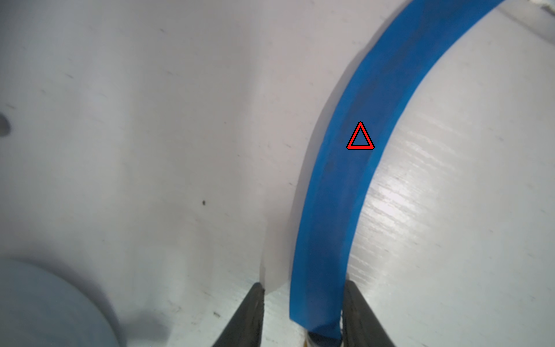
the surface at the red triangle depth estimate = 7.3 cm
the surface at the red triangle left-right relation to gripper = right
